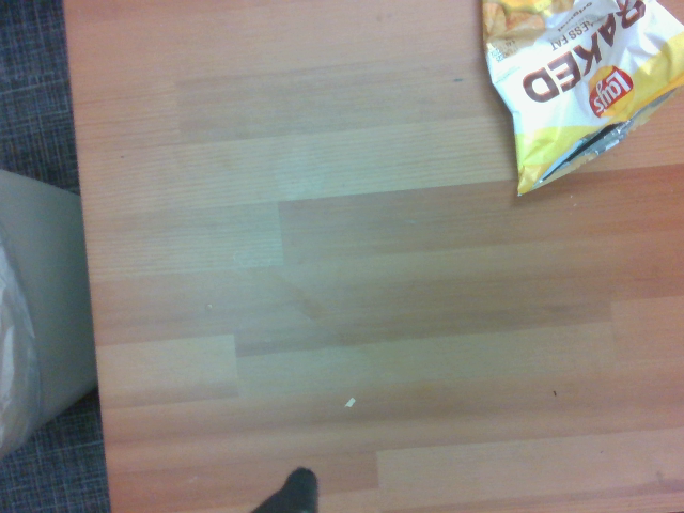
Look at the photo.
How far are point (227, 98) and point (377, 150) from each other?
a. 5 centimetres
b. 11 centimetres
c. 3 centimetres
b. 11 centimetres
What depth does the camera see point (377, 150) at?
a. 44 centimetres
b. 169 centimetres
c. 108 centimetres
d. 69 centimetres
a. 44 centimetres
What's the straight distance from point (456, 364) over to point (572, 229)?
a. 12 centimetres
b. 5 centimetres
a. 12 centimetres
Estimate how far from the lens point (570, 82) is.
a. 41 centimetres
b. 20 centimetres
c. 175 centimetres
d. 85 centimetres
a. 41 centimetres
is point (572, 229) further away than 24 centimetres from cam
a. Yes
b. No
a. Yes
